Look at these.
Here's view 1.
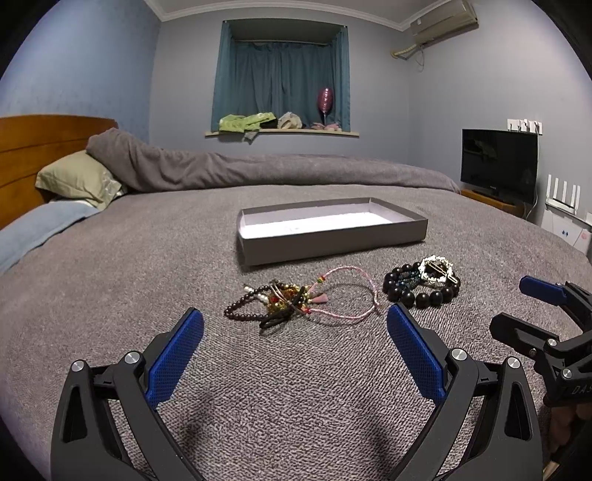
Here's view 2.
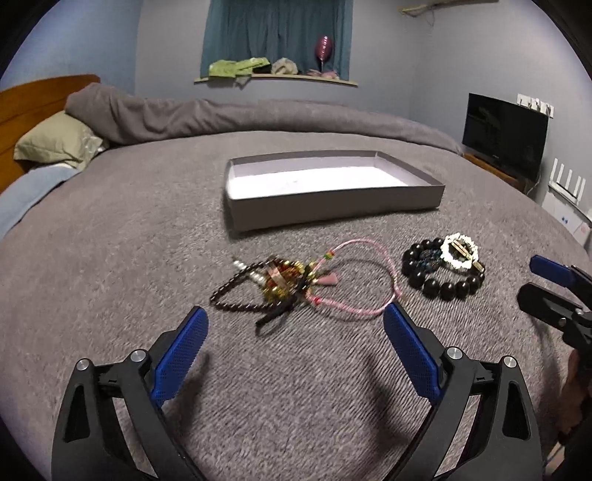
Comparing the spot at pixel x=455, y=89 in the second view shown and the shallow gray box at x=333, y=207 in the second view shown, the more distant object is the spot at pixel x=455, y=89 in the second view shown.
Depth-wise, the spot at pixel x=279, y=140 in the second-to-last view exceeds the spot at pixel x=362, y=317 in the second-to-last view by 201 cm.
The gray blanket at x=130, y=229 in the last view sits 23 cm from the camera.
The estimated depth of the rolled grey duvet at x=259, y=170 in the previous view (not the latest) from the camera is 88 cm.
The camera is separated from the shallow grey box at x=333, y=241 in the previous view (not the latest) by 29 cm.
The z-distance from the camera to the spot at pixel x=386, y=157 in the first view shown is 239 cm.
